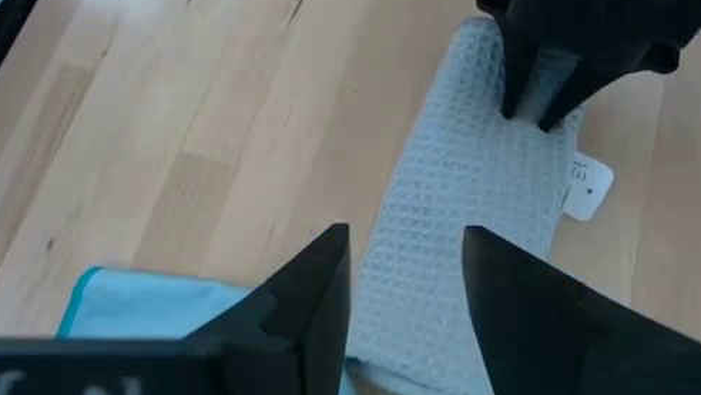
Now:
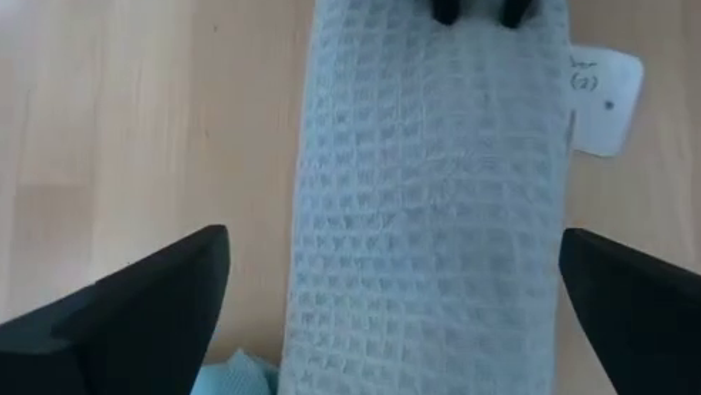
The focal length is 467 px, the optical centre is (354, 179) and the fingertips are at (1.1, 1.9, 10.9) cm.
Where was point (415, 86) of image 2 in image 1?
[483, 146]
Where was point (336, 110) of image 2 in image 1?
[435, 145]
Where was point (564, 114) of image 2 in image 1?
[564, 187]
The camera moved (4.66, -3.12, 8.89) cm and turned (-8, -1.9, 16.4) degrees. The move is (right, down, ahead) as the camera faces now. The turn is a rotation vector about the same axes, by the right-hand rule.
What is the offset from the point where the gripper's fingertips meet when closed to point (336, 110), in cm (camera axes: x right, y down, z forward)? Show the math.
Match in image 1: (435, 145)
Lens distortion: small
With the camera's turn undone = (435, 145) rotated by (8, 1.9, -16.4) degrees = (430, 54)
Parallax in x = 430 - 336 = 94 px
Pixels from centre = 430 - 354 = 76 px
Depth = (focal length × move right - pixels from centre × move ahead) / parallax = (467 × 4.66 - 76 × 8.89) / 94 = (2176.22 - 675.64) / 94 = 1500.58 / 94 = 16.0 cm
Right of the camera = (x - centre x) × depth / focal length = (336 - 354) × 16.0 / 467 = -0.6 cm
Down from the camera = (y - centre y) × depth / focal length = (110 - 179) × 16.0 / 467 = -2.4 cm
Offset = (right, down, depth) - fingertips = (-0.6, -2.4, 16.0) - (1.1, 1.9, 10.9) = (-1.7, -4.3, 5.1) cm
Is that point where the fingertips would close? no
